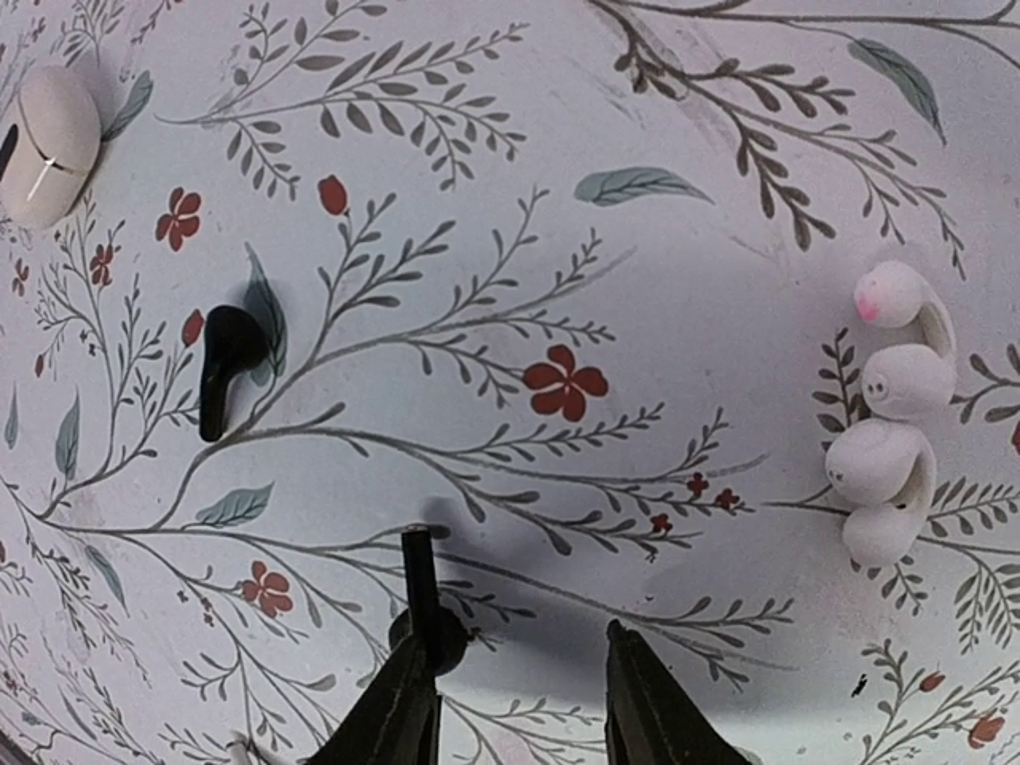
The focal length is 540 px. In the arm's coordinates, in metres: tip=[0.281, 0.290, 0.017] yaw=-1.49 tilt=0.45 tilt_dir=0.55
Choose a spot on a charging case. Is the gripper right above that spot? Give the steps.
Charging case: at (61, 160)
Spot straight below the gripper: (530, 631)
Error right in the image ≈ -0.126 m
Error up in the image ≈ 0.116 m
Image right, in the arm's axes = (cos(yaw), sin(yaw)) = (cos(-1.49), sin(-1.49)) = (0.081, -0.997)
Image up, in the arm's axes = (-sin(yaw), cos(yaw)) = (0.997, 0.081)
Move = error right * image right + error up * image up = -0.126 * (0.081, -0.997) + 0.116 * (0.997, 0.081) = (0.105, 0.135) m
Target = tip + move = (0.281, 0.290) + (0.105, 0.135) = (0.386, 0.425) m
Length of the move = sqrt(0.105^2 + 0.135^2) = 0.171 m
Lined up (within 0.02 m)? 0.171 >= 0.02, so no
